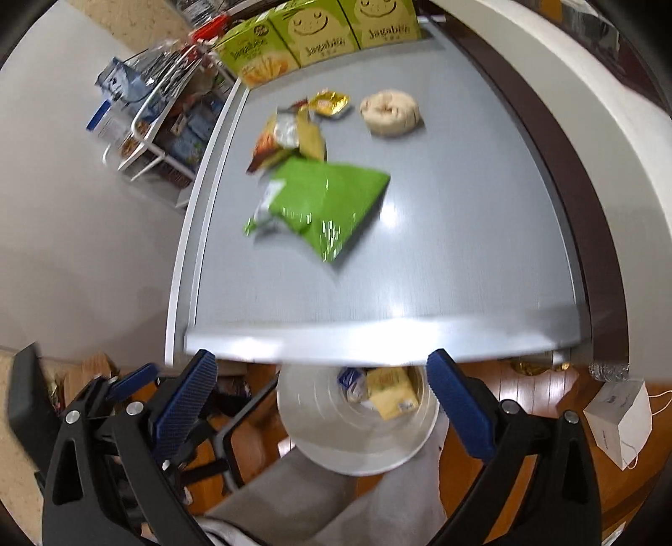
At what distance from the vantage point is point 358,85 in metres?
0.256

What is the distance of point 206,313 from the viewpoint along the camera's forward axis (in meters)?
0.250

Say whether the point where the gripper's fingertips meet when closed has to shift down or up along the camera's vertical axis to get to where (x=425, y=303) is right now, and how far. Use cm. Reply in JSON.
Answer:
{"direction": "up", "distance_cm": 2.3}

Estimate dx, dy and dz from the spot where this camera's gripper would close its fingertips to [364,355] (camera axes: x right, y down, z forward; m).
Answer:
(0.027, 0.013, 0.043)

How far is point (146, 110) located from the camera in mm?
439

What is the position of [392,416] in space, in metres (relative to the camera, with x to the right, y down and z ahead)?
(0.137, 0.262, 0.451)

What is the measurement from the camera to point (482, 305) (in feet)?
0.502

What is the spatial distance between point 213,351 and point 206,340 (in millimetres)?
15

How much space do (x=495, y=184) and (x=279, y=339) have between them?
0.722 feet

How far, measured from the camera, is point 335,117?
24.7 centimetres

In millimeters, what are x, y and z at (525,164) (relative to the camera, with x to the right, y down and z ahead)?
(176, -104, 157)

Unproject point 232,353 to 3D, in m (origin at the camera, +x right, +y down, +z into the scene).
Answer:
(-0.081, 0.062, 0.216)

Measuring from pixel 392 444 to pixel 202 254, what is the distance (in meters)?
0.440

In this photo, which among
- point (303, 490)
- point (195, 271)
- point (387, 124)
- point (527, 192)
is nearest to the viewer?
point (527, 192)

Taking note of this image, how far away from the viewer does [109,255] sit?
525 millimetres

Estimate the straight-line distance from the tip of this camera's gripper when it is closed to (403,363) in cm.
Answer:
6.3

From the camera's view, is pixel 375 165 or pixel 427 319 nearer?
pixel 427 319

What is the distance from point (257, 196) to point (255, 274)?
9.1 cm

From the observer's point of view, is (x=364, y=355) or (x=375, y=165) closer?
(x=364, y=355)

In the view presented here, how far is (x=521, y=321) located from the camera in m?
0.136

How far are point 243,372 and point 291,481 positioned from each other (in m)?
0.773

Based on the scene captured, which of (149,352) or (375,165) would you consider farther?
(149,352)

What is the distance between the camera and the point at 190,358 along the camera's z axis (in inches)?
9.79

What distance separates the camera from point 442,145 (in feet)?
0.633

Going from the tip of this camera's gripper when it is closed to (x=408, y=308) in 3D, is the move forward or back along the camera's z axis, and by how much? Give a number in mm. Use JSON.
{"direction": "forward", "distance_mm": 45}

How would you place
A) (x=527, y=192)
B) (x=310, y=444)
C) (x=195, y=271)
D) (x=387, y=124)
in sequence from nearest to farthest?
(x=527, y=192)
(x=387, y=124)
(x=195, y=271)
(x=310, y=444)

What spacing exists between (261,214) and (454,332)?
0.175m
